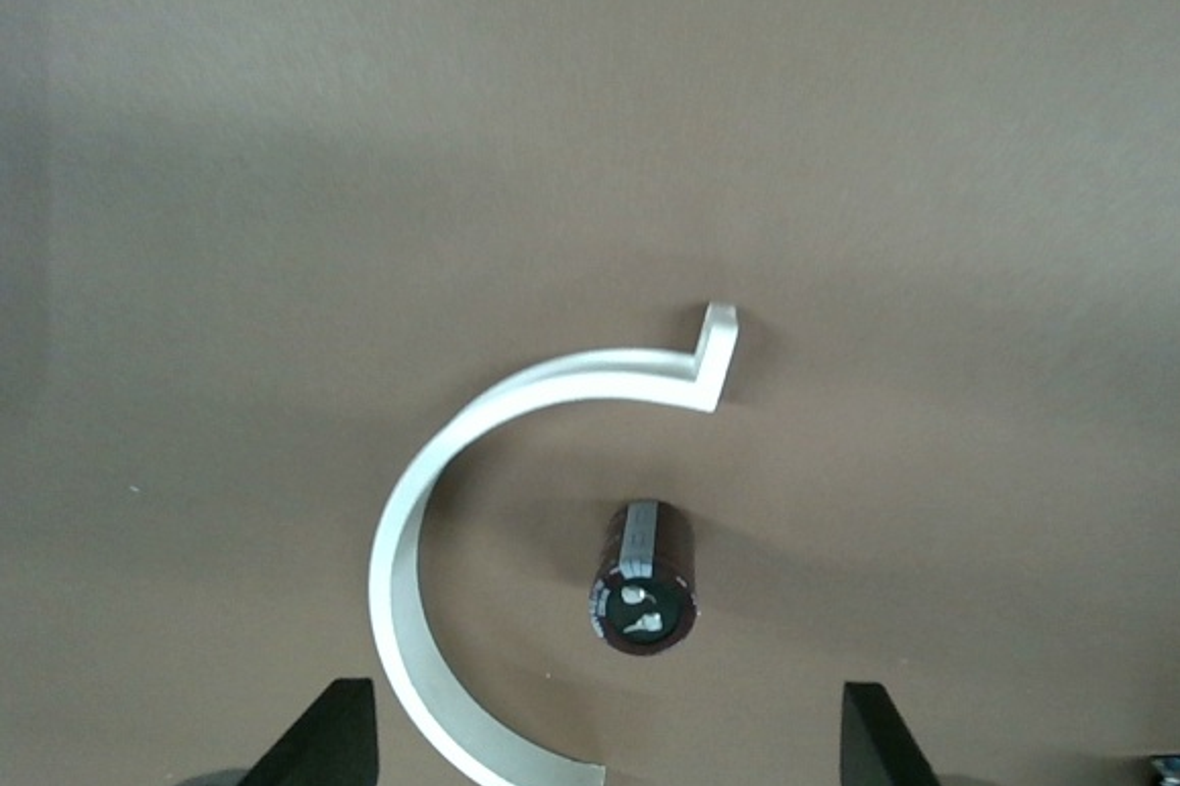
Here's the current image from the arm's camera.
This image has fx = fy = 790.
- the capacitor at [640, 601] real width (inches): 1.1
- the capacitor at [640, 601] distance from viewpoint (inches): 8.5
